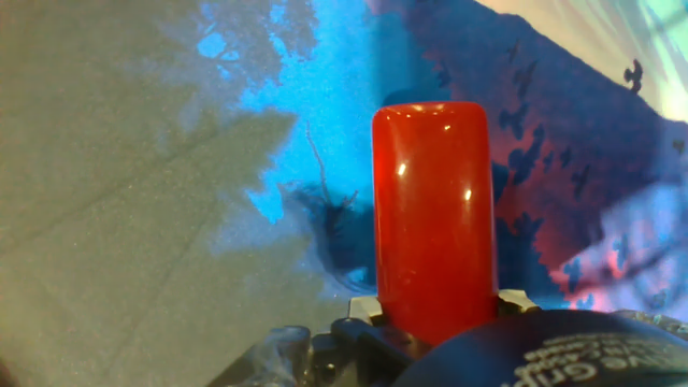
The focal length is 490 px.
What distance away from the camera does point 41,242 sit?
0.274m

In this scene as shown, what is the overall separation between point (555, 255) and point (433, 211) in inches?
5.24

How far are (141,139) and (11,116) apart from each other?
0.073m

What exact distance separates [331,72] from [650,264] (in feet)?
0.656

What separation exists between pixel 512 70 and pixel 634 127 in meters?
0.070

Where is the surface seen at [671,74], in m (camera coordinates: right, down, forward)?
(0.165, -0.063, 0.252)

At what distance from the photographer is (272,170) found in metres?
0.265

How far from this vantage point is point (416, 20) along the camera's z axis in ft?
0.835

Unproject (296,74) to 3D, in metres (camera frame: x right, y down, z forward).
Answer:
(-0.029, -0.065, 0.260)

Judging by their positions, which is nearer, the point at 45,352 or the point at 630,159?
the point at 630,159

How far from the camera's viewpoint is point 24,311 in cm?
27.8

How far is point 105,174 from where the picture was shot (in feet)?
0.883

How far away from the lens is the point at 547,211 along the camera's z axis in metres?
0.262

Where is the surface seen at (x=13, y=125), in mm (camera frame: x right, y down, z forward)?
(-186, -39, 268)

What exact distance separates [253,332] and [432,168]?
0.533 feet

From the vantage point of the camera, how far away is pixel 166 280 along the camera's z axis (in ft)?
0.899

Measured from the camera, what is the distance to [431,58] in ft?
0.841

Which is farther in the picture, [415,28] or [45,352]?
[45,352]

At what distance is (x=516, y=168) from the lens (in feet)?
0.855

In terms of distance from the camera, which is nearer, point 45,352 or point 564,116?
point 564,116

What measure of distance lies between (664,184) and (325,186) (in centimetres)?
18.0
